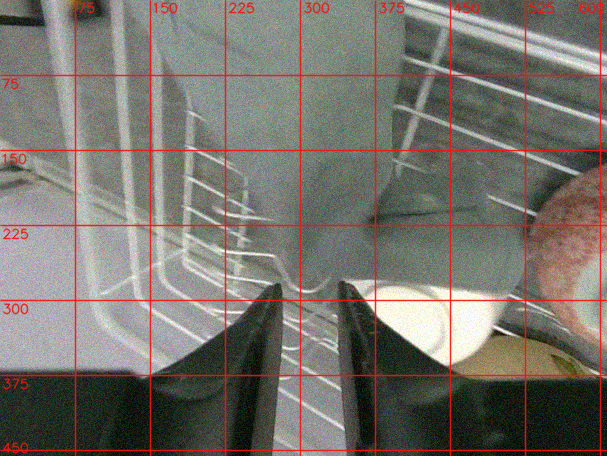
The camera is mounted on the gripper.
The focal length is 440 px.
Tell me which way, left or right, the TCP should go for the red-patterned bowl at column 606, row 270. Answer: Right.
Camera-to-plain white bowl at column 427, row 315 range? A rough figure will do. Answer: 10 inches.
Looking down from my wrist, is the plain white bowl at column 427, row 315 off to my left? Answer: No.
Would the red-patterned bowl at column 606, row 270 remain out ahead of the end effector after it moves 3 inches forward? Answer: No.
